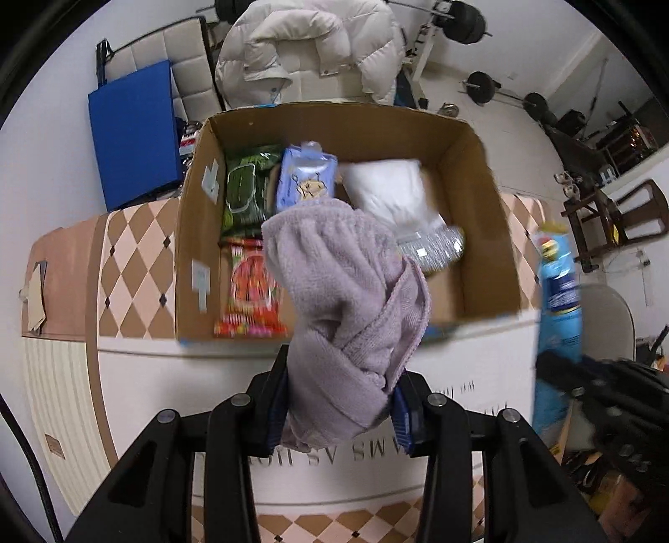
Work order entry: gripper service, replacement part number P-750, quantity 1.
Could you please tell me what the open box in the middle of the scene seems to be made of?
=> Brown cardboard
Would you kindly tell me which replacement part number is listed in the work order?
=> The replacement part number listed is P-750.
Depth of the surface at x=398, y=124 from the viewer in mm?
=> About 262 millimeters.
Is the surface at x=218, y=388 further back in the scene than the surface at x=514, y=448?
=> Yes.
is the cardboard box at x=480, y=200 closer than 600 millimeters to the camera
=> Yes.
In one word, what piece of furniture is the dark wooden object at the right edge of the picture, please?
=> Chair
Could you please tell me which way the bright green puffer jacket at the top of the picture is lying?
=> The jacket is white, not green.
